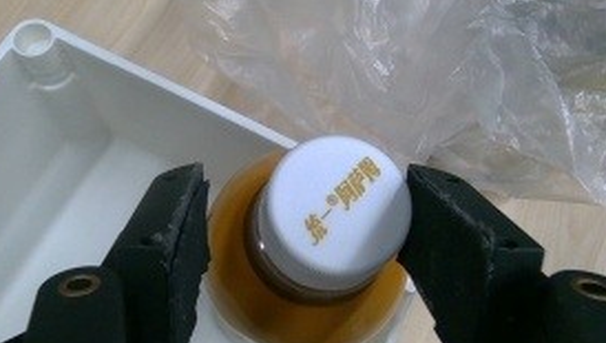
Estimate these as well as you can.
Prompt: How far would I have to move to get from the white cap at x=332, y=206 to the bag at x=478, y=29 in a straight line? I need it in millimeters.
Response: 136

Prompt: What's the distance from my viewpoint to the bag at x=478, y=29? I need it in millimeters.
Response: 188

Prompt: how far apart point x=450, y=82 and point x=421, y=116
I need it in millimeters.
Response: 18

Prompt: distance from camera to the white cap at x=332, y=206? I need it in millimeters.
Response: 83

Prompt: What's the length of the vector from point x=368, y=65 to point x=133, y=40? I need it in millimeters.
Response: 161

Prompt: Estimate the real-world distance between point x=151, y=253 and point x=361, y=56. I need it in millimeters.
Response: 160

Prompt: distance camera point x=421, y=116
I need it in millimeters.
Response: 206

